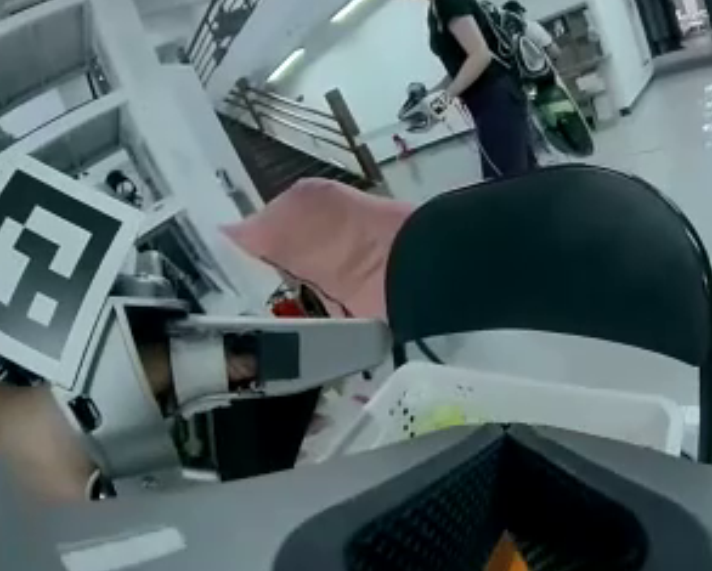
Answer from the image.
How far into the scene is the surface at (249, 423), counting from the camera, in m? Return JSON.
Answer: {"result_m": 0.19}
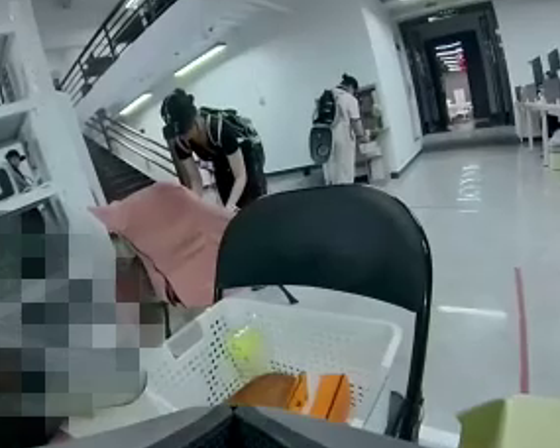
How far into the scene is the surface at (348, 297), counting from the camera, in m? Return JSON.
Answer: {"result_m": 1.64}
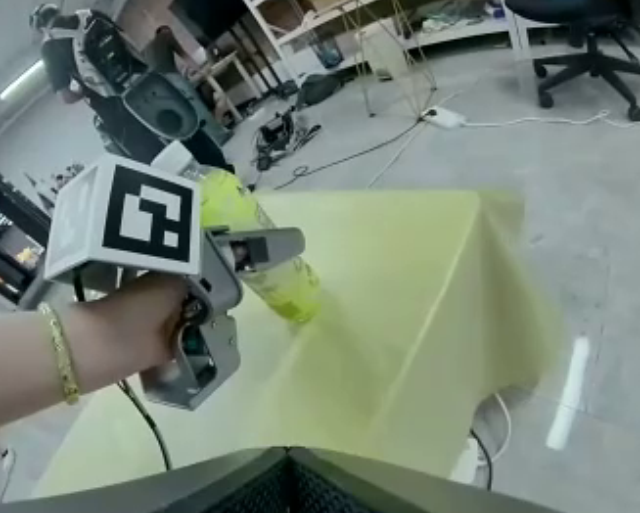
How far into the scene is the surface at (273, 81), counting from the camera, in m? Return JSON.
Answer: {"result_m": 3.40}
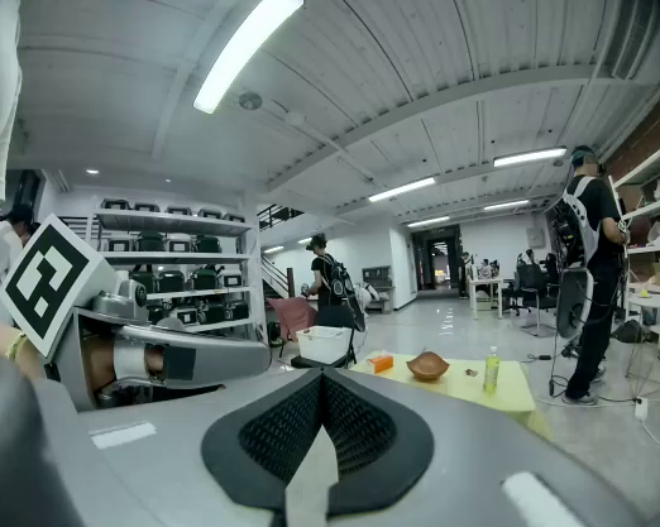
How far into the scene is the surface at (407, 338), counting from the camera, in m? Return JSON.
Answer: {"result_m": 2.80}
